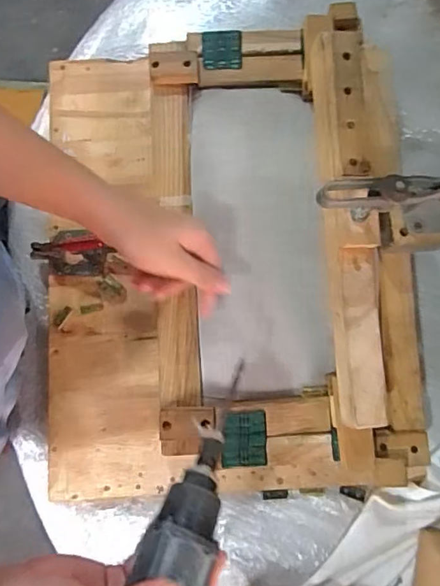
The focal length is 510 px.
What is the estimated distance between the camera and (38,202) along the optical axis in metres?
0.45

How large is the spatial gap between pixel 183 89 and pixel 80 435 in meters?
0.42

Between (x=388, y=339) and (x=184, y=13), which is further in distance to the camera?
(x=184, y=13)

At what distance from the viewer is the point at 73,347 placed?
620 mm

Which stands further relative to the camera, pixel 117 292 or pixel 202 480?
pixel 117 292

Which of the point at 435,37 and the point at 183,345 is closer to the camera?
the point at 183,345

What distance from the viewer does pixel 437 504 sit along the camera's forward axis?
568 millimetres

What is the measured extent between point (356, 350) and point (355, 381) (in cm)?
2.9

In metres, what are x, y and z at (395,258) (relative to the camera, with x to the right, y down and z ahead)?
(0.197, -0.040, 0.568)

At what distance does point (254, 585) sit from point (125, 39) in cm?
70.6

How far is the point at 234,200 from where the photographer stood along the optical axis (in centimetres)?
57.3

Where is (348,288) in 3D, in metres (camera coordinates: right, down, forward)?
(0.127, -0.006, 0.504)

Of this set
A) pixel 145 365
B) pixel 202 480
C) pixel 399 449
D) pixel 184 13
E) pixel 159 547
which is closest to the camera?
pixel 159 547

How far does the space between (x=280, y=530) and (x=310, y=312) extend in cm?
25.3

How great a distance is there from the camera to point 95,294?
0.63 metres

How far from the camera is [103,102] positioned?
2.131 ft

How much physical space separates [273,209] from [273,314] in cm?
11.8

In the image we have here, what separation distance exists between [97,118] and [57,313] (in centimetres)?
25.5

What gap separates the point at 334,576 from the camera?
59.2 cm

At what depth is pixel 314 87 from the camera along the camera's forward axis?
52.1 cm

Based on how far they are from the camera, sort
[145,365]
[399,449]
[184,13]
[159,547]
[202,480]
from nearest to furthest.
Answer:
[159,547]
[202,480]
[399,449]
[145,365]
[184,13]

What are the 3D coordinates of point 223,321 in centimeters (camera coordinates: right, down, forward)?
(0.4, 2.9, 55.4)

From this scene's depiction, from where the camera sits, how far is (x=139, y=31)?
2.277ft
